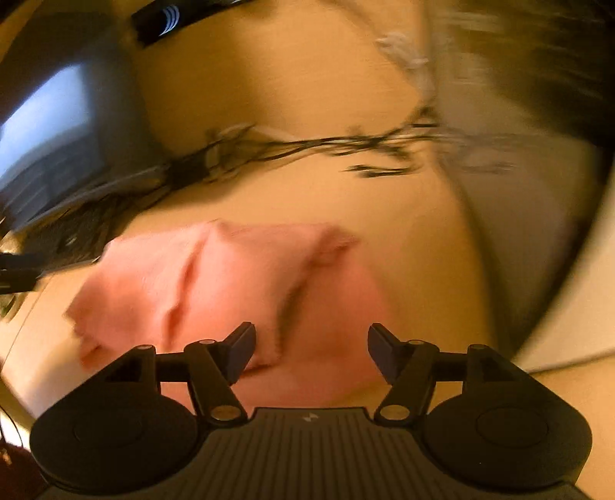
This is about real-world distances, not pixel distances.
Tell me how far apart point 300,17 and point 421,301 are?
17.11 inches

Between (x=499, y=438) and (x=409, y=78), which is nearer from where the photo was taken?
(x=499, y=438)

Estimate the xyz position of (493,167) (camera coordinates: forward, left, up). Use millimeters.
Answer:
(179, -137, 70)

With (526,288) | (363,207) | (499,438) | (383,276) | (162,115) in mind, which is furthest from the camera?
(162,115)

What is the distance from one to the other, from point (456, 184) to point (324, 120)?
0.266 meters

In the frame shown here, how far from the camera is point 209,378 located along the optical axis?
0.230 ft

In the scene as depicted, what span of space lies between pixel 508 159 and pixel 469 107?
89 mm

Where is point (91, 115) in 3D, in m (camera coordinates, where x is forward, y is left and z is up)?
(0.273, 0.310, 0.201)

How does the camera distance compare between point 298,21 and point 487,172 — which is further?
point 298,21

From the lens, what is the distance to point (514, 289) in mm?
153

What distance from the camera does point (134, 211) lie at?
1.511 ft

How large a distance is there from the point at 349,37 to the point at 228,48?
0.200m

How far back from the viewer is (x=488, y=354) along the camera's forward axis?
0.259 feet

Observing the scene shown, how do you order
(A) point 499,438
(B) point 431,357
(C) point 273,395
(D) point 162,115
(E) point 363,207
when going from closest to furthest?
(A) point 499,438 → (B) point 431,357 → (C) point 273,395 → (E) point 363,207 → (D) point 162,115

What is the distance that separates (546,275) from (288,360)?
0.175m

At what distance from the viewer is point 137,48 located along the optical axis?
0.354 m

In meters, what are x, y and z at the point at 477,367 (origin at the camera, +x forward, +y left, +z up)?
(0.072, -0.049, -0.032)

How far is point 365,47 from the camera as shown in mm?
350

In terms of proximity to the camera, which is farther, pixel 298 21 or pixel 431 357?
pixel 298 21

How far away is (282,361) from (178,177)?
439mm

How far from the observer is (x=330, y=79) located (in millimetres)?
397

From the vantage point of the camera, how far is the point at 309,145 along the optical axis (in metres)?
0.457

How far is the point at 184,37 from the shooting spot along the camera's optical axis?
35.1 cm
